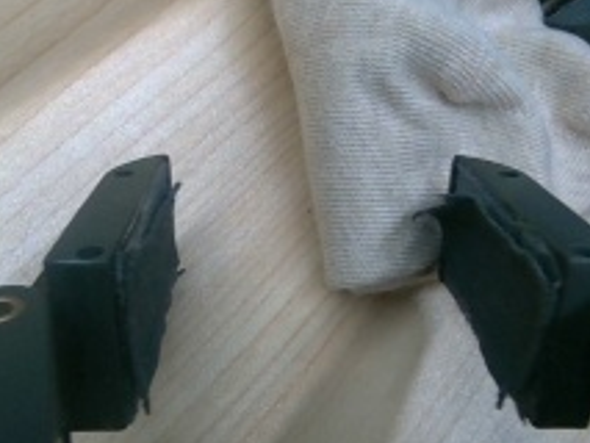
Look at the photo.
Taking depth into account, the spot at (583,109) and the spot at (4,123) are 4 inches apart.
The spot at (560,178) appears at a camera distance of 4 inches.
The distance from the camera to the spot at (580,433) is 4 inches.
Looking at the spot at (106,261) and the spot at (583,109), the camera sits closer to the spot at (106,261).
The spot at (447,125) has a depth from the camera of 4 inches.
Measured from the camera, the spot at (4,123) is 5 inches away.
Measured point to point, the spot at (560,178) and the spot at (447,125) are 1 inch apart.
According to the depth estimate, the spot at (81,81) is 5 inches from the camera.
